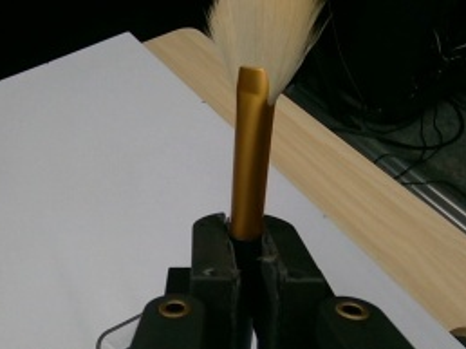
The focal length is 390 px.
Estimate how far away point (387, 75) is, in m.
1.253
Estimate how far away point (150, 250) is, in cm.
33.4
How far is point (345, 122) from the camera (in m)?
1.441
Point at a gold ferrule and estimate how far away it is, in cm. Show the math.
Position in the image: (255, 113)
Edge pixels: (248, 240), (257, 70)
Size in the image = √((257 - 248)² + (240 - 70)²) = 170 px
Actual size ≈ 3.8 cm
Depth = focal length × actual size / size in the image = 390 × 3.8 / 170 = 8.7 cm
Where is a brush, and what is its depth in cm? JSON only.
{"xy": [262, 31], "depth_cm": 7.5}
